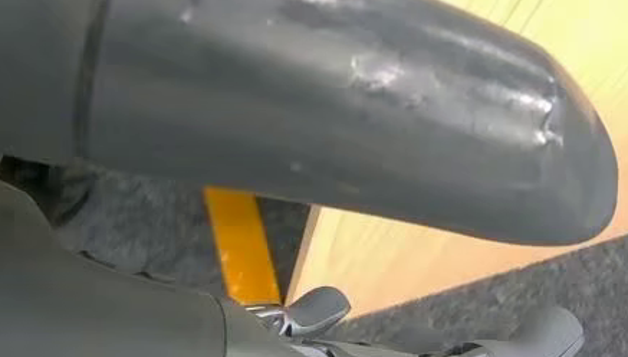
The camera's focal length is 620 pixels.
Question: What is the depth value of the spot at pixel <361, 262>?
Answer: 23.0 inches

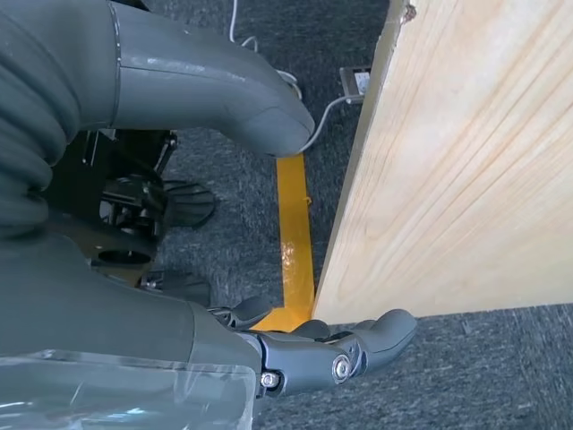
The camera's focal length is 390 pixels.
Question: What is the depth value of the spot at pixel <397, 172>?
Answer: 8.5 inches

